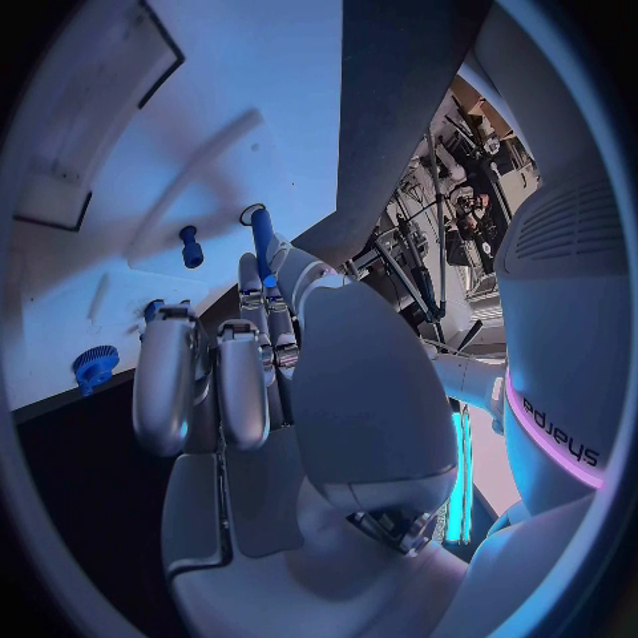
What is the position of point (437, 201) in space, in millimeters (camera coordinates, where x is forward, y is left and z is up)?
(506, -442, 334)

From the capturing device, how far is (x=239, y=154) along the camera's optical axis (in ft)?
0.258

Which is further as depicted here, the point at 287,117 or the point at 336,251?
the point at 336,251

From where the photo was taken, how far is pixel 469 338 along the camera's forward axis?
566 mm

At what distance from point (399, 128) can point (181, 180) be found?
0.189 metres

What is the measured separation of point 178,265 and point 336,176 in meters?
0.158

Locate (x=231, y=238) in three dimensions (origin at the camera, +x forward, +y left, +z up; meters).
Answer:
(0.138, 0.071, 0.054)

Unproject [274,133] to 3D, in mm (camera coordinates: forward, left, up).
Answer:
(80, 23, 84)

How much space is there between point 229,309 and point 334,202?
228 millimetres

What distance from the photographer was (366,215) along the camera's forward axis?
1.047ft

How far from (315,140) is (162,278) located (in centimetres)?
14.6

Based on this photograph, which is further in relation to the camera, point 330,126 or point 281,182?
point 281,182

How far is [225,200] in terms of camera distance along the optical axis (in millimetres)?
99

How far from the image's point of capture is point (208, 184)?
80mm

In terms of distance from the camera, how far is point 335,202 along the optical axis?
206 millimetres

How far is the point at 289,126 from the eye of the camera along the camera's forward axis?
3.21 inches

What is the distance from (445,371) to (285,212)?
18.15 inches

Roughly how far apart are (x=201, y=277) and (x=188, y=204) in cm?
8.7

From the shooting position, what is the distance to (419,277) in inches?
24.96

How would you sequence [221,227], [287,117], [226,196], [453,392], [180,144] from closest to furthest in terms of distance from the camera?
1. [180,144]
2. [287,117]
3. [226,196]
4. [221,227]
5. [453,392]

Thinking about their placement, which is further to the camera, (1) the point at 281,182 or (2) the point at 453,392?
(2) the point at 453,392

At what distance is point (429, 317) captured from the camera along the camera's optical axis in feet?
2.020

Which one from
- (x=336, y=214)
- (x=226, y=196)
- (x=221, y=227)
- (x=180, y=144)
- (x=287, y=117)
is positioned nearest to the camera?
(x=180, y=144)
